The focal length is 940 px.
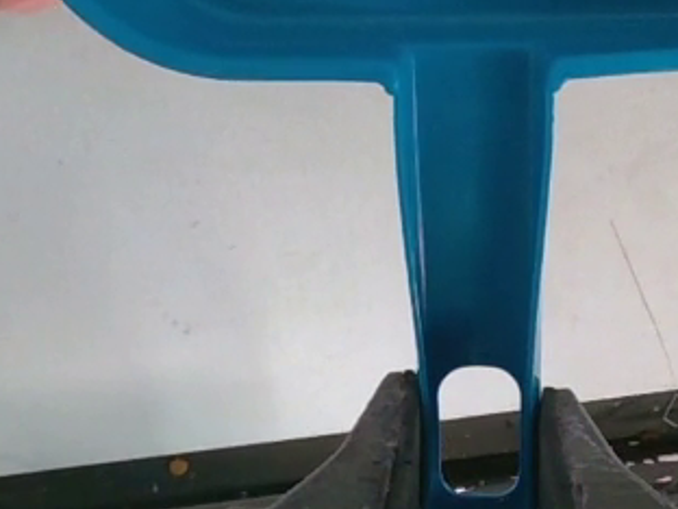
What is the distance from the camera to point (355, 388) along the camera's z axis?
0.363 meters

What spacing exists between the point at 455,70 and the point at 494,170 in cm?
1.4

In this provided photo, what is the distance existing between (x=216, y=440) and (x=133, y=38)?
0.833 feet

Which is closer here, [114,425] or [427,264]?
[427,264]

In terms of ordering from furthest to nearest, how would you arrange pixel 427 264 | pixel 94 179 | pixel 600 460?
1. pixel 94 179
2. pixel 427 264
3. pixel 600 460

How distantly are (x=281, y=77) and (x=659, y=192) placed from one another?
11.30 inches

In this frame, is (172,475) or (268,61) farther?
(172,475)

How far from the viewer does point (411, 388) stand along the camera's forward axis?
5.53 inches

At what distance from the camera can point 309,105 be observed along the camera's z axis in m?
0.363

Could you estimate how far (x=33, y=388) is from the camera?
35.4 centimetres

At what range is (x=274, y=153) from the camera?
36.1 cm

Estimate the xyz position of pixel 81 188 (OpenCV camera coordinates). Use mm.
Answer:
(-90, -23, 356)

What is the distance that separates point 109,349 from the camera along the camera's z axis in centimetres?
35.6

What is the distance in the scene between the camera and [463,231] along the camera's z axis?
126 mm

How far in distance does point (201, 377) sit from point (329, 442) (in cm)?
5.4

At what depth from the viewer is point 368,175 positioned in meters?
0.364

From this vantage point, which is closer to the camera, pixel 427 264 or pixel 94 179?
pixel 427 264

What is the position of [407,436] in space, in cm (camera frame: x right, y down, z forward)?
(0.9, 2.4, 12.1)

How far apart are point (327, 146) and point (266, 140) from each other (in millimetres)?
23

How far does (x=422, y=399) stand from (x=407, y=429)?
13mm

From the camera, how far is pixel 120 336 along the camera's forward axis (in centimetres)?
35.7

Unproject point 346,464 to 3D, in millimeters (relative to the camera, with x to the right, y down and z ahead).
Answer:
(1, 24, 108)

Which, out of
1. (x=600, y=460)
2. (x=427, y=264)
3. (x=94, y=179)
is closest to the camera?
(x=600, y=460)
